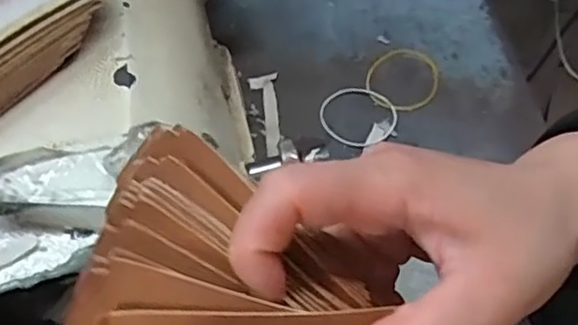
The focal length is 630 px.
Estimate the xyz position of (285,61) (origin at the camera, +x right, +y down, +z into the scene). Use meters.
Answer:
(-0.002, -0.075, 0.461)

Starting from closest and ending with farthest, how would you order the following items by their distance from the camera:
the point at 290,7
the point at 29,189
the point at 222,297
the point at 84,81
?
the point at 222,297 < the point at 29,189 < the point at 84,81 < the point at 290,7

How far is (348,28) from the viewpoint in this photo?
0.473 meters

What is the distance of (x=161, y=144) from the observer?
0.232 m

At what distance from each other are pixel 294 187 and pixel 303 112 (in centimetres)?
24.7

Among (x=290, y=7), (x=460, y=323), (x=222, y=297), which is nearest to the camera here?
(x=460, y=323)

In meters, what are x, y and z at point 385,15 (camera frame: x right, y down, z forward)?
(0.076, -0.115, 0.481)

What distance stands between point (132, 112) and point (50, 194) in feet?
0.156

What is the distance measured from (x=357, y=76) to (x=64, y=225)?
0.255 meters

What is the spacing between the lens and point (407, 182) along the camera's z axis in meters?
0.205

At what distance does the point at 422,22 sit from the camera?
0.475 m

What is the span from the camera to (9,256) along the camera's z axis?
0.250m

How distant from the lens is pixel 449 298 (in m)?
0.186

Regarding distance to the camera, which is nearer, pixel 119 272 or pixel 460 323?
pixel 460 323

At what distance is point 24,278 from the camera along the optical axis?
0.245m

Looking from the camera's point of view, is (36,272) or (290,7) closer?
(36,272)

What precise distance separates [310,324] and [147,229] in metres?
0.065

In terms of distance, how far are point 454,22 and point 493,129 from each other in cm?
9.7

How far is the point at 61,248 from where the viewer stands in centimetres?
24.9

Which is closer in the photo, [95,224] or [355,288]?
[355,288]

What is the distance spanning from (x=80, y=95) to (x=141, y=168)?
7.6cm

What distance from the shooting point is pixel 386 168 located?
20.7 cm

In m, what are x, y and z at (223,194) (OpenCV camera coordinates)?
(-0.022, 0.011, 0.226)
